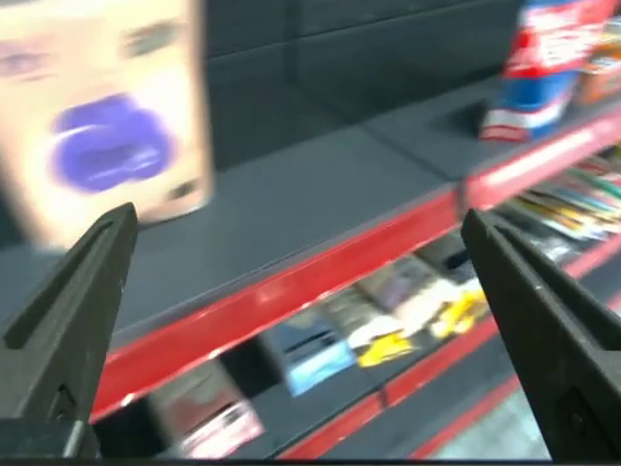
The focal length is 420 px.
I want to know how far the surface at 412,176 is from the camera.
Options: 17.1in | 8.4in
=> 17.1in
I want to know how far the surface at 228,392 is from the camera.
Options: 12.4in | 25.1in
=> 25.1in
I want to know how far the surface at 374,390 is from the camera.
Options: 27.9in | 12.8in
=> 27.9in
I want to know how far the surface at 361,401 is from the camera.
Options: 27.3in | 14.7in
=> 27.3in
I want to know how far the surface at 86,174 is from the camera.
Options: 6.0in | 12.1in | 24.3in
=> 12.1in
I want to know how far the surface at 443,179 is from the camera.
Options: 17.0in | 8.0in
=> 17.0in
